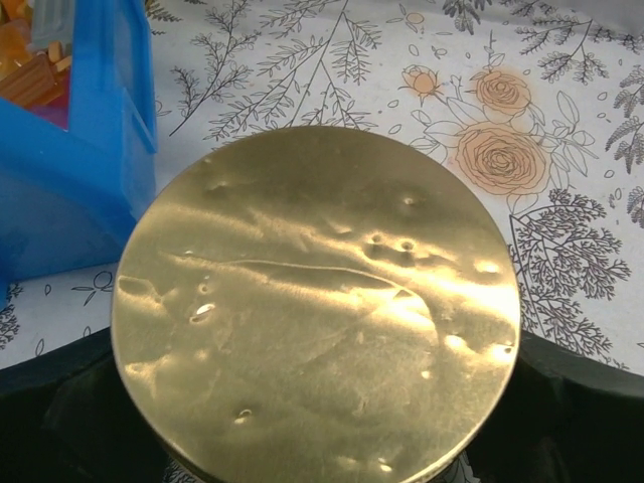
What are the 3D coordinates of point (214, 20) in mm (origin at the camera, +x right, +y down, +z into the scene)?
(-57, -116, 228)

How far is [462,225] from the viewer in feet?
0.30

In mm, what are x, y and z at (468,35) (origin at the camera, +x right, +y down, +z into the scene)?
(77, -108, 226)

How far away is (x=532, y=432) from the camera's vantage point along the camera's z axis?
8.2 cm

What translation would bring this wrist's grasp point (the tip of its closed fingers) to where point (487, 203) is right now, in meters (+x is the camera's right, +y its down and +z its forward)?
(0.069, -0.036, 0.027)

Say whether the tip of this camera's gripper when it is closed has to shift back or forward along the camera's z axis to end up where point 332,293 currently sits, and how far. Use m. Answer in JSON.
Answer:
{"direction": "back", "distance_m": 0.065}

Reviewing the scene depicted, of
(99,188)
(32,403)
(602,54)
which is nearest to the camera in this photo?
(32,403)

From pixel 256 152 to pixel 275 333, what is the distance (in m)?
0.04

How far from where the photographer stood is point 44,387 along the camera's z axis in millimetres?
67

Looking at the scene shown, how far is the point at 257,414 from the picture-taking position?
7.3cm

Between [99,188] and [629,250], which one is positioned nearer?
[99,188]

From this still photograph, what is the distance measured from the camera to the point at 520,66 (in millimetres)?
215

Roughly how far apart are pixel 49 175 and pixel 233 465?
7.7 cm

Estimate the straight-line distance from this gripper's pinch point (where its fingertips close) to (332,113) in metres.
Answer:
0.09

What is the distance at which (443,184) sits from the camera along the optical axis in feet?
0.32

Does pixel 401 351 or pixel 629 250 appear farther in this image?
pixel 629 250

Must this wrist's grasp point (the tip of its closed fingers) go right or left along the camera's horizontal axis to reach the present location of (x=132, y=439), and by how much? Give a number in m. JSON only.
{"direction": "left", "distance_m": 0.041}

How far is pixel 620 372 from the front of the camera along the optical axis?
0.260 ft

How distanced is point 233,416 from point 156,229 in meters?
0.04

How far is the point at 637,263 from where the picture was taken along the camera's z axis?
0.16 m

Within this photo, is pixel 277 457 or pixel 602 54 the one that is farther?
pixel 602 54

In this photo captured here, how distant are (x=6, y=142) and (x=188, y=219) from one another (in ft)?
0.14

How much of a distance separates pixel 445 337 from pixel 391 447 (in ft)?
0.07

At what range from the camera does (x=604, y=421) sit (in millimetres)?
61

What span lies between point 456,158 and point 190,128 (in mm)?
118

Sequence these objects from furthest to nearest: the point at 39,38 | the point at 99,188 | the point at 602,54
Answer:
the point at 602,54
the point at 39,38
the point at 99,188

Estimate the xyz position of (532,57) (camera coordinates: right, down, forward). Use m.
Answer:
(0.107, -0.093, 0.218)
